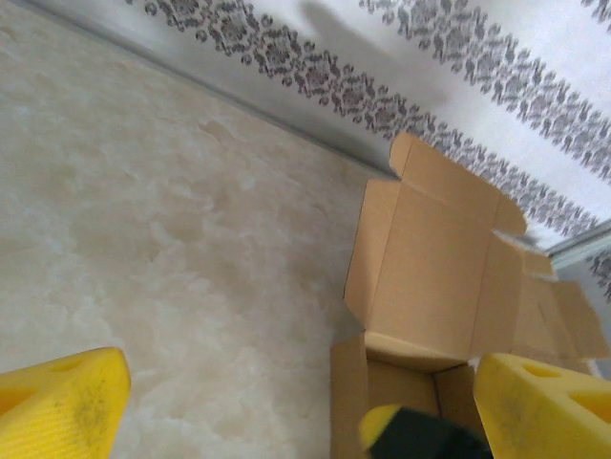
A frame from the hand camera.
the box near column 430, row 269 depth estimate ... 0.37 metres
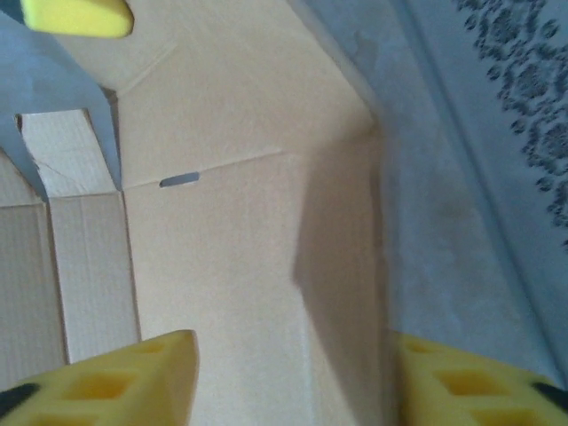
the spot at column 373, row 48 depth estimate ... 0.37 metres
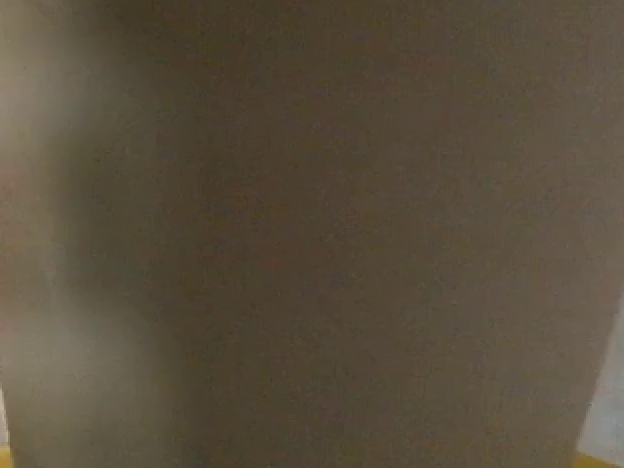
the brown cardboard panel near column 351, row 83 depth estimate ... 0.05 metres
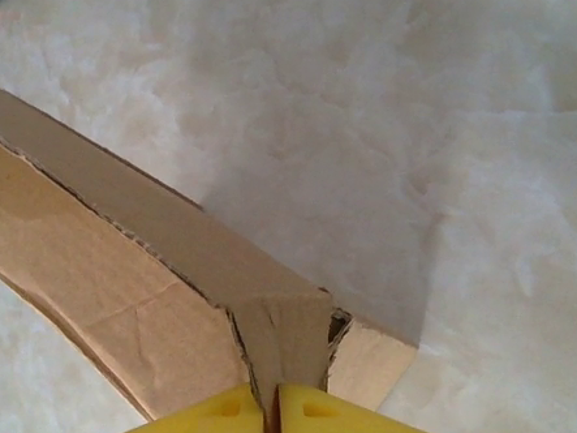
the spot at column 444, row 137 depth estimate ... 0.27 metres
